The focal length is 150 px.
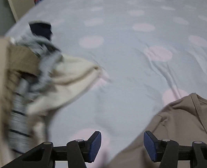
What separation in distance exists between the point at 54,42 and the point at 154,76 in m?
0.331

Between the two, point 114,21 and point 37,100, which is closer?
point 37,100

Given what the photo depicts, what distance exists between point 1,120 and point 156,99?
25.3cm

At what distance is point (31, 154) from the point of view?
79mm

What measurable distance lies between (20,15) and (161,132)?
2.033m

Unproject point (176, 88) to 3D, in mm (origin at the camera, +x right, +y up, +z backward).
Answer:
(143, -6, -264)

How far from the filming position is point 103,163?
0.629ft

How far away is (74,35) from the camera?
0.452 m

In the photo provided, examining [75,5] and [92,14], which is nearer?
[92,14]

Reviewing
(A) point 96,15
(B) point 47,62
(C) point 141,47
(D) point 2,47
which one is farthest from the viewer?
(A) point 96,15

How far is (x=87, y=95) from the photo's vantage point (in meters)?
0.279

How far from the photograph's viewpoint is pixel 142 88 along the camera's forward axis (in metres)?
0.274

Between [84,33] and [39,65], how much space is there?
0.237 meters

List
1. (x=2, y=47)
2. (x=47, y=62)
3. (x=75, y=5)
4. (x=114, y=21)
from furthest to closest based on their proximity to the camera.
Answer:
(x=75, y=5)
(x=114, y=21)
(x=47, y=62)
(x=2, y=47)

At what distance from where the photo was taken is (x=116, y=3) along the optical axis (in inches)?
25.27

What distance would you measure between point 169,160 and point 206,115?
8.11 inches

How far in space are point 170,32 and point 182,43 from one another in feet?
0.225

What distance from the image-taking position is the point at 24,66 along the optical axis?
0.207 metres

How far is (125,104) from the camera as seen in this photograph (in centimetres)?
25.6

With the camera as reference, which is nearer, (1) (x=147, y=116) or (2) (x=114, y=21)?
(1) (x=147, y=116)

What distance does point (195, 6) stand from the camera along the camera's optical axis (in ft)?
2.024

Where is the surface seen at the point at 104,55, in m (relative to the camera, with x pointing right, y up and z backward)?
(0.001, 0.072, -0.359)

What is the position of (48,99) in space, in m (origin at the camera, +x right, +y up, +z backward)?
(-0.098, -0.025, -0.244)
